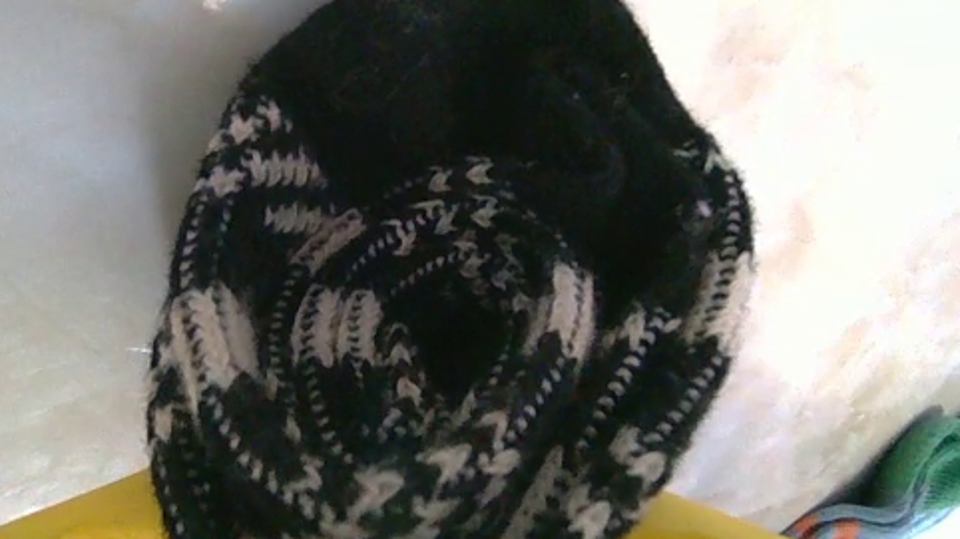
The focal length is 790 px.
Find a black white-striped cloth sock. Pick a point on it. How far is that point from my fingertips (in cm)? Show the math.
Where the fingertips would meet: at (388, 491), depth ≈ 9.4 cm
Black white-striped cloth sock: at (463, 259), depth ≈ 7.5 cm
Ahead = object depth - fingertip depth = 7.5 - 9.4 = -1.9 cm
Right of the fingertips ≈ 0.7 cm
Down from the fingertips ≈ -2.9 cm
Straight-line distance = √(ahead² + right² + down²) = √((-1.9)² + 0.7² + (-2.9)²) = 3.5 cm
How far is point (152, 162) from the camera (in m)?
0.080
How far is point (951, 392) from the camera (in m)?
0.287
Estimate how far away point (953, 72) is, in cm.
16.2
